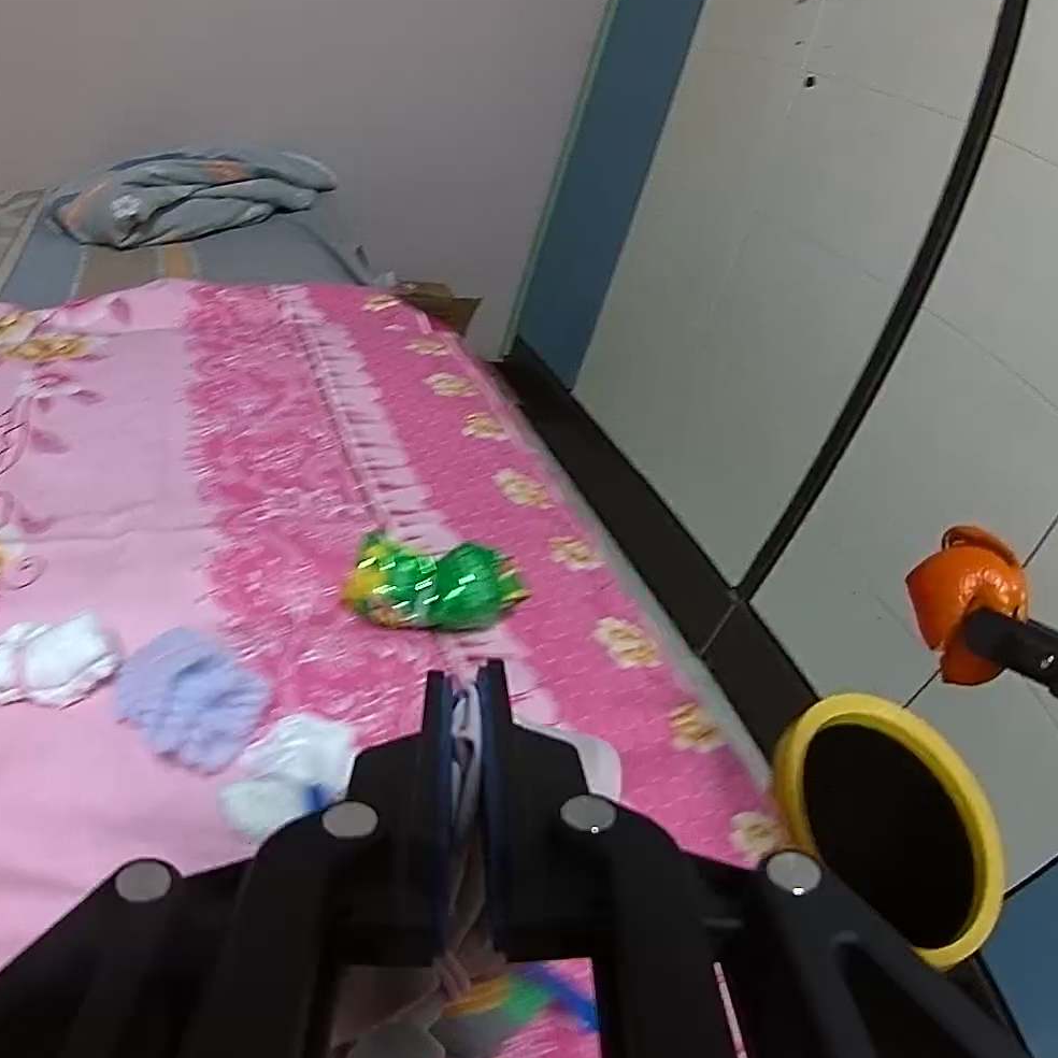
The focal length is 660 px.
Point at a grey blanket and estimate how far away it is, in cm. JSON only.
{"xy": [179, 195], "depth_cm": 97.8}
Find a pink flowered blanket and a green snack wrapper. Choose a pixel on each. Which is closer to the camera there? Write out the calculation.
Pink flowered blanket: pixel (161, 457), depth ≈ 47.3 cm
Green snack wrapper: pixel (400, 588), depth ≈ 39.1 cm
Compare the depths: 39.1 < 47.3
Closer: green snack wrapper
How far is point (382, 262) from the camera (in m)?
1.694
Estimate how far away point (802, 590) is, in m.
1.046
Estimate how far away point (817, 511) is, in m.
1.010
